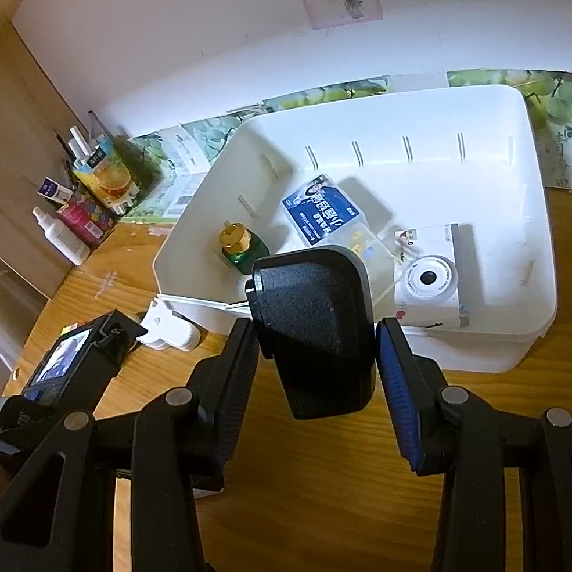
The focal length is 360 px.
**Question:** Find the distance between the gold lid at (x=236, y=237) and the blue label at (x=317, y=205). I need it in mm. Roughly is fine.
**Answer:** It's about 85 mm.

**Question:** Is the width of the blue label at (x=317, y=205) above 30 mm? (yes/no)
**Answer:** Yes.

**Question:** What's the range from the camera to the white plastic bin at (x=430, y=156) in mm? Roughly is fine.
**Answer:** Estimated at 369 mm.

